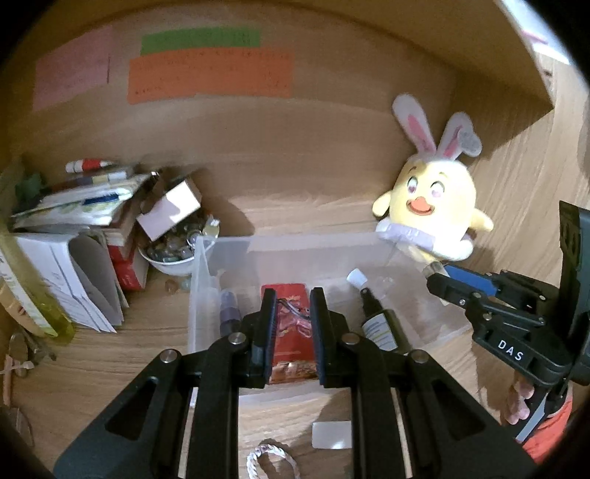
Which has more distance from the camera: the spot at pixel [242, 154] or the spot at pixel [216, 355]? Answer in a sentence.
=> I think the spot at pixel [242, 154].
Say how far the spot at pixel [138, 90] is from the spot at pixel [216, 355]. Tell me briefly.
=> Roughly 28.9 cm in a straight line.
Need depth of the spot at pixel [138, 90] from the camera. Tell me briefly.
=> Depth: 17.6 cm.
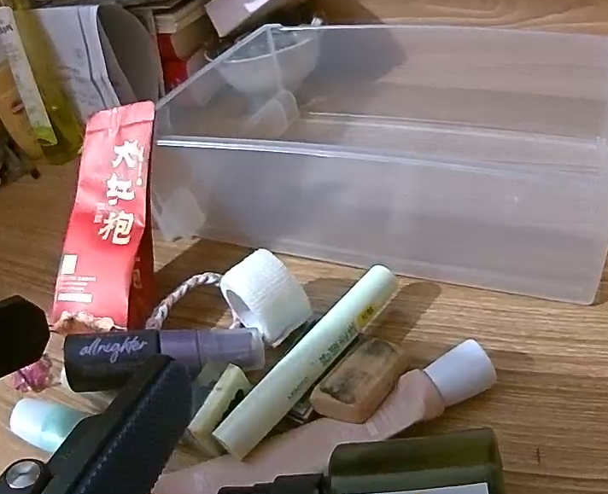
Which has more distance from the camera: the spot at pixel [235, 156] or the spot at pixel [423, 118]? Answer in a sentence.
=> I think the spot at pixel [423, 118].
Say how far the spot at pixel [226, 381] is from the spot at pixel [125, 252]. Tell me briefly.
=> Roughly 11.1 cm in a straight line.
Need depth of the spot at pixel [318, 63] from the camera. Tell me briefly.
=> Depth: 37.2 cm.
